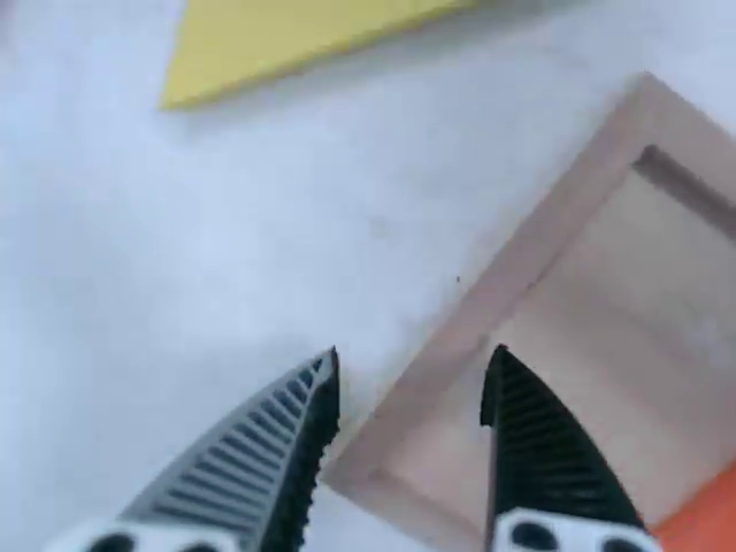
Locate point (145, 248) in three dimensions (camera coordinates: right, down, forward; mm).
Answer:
(-56, -7, 131)

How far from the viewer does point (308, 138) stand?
0.12 meters

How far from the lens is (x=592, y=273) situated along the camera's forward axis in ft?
0.40

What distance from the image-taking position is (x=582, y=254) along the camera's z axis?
0.394 ft

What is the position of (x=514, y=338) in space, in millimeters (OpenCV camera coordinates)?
(36, 15, 128)

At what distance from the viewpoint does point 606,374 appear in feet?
0.42

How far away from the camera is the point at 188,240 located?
0.424 ft

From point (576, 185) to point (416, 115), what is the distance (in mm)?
39

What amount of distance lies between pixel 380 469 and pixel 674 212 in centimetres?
9.8

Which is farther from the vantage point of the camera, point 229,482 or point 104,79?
point 104,79

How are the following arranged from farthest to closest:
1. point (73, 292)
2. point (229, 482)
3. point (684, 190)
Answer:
point (73, 292), point (684, 190), point (229, 482)

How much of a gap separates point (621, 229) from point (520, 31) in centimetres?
4.9

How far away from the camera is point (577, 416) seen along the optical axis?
13.4cm

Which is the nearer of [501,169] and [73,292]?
[501,169]

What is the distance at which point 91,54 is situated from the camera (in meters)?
0.12

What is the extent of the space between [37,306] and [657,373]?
160 millimetres

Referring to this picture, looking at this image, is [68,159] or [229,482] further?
[68,159]

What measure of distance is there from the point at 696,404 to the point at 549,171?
7.0 cm

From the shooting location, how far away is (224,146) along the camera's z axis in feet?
0.40

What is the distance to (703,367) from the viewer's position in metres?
0.13

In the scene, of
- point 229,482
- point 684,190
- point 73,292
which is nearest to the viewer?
point 229,482

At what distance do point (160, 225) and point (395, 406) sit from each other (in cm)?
7.5

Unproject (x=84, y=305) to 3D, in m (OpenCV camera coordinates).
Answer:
(-0.075, 0.007, 0.138)
